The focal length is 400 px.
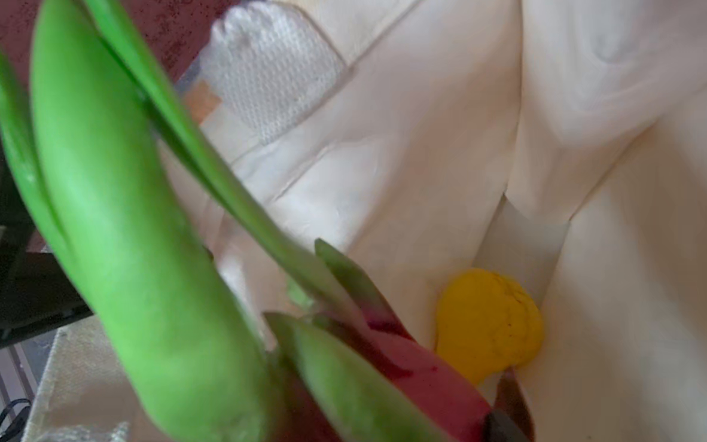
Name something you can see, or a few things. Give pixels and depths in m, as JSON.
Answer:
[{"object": "yellow fruit", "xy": [490, 323], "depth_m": 0.275}]

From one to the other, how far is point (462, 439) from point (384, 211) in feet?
0.399

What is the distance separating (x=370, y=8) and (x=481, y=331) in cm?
22.0

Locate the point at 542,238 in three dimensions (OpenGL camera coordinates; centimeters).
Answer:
(14.6, -1.2, -31.7)

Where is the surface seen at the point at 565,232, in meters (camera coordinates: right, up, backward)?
(0.160, -0.008, -0.307)

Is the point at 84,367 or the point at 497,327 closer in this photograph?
the point at 84,367

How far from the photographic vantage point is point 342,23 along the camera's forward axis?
0.117 metres

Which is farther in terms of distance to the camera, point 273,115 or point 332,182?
point 332,182

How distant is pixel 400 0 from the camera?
0.118m

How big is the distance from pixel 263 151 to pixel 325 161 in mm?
25

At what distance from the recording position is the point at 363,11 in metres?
0.117

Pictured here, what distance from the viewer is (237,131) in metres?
0.132

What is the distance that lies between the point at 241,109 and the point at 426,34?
0.065 meters

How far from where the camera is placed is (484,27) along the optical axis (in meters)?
0.141

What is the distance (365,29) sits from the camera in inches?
4.72

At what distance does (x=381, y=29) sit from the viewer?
122mm

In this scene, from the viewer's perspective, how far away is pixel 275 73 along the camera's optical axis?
12.0 cm

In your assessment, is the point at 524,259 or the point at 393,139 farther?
the point at 524,259
